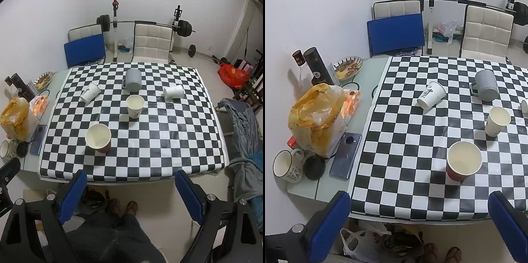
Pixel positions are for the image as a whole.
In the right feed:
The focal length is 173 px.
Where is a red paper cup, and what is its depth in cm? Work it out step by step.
Position in the image: (463, 161)
Opposite edges: (446, 161), (482, 161)
Size in pixels = 482 − 446 = 36 px
Real size ≈ 8.5 cm
Distance = focal length × real size ÷ size in pixels = 173 × 8.5 ÷ 36 = 40.8 cm
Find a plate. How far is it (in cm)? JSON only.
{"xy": [348, 65], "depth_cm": 72.7}
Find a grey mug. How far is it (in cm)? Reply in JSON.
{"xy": [485, 84], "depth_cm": 55.8}
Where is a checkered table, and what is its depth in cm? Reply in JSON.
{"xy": [405, 165], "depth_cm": 49.6}
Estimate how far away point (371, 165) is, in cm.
49.9
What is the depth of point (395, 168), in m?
0.492
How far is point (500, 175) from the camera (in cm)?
46.8
